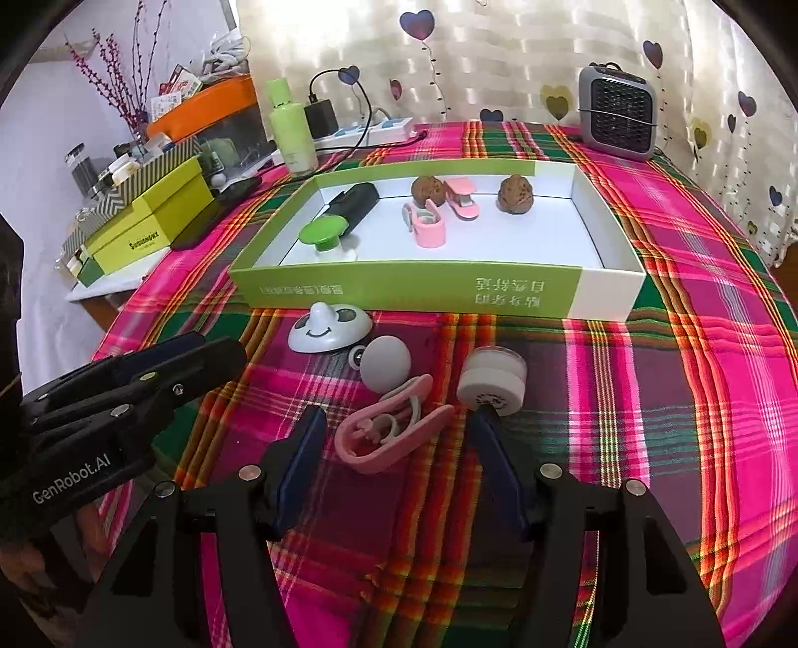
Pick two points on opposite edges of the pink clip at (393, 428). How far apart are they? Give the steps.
True size ≈ 2.3 cm
Edge pixels: (377, 403), (409, 452)
Size in the image = √((409 − 377)² + (452 − 403)²) = 59 px
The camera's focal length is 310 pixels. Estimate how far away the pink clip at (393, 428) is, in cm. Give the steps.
Distance = focal length × true size / size in the image = 310 × 2.3 / 59 = 12.1 cm
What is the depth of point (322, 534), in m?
0.103
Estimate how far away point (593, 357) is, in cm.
12.9
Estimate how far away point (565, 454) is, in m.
0.106
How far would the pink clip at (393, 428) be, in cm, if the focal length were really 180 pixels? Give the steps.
Distance = focal length × true size / size in the image = 180 × 2.3 / 59 = 7.0 cm
